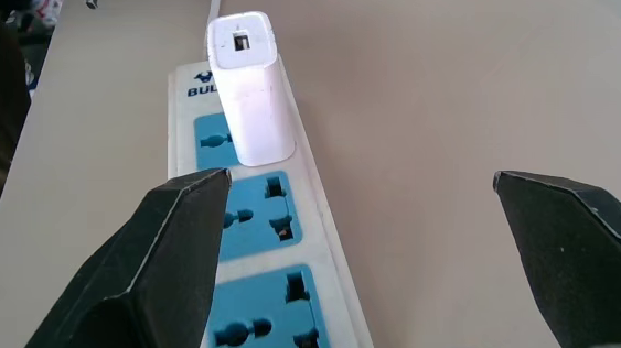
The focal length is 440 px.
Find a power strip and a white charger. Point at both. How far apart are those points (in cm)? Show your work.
Power strip: at (310, 250), depth: about 14.9 cm
White charger: at (242, 50), depth: about 15.5 cm
Offset in the image plane: about 7.4 cm
Depth offset = 15.5 - 14.9 = 0.6 cm
Distance = sqrt(offset in the image plane^2 + depth offset^2) = sqrt(7.4^2 + 0.6^2) = 7.4 cm
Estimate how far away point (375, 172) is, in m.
0.213
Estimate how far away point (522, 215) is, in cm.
9.1
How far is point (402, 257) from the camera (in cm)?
18.1
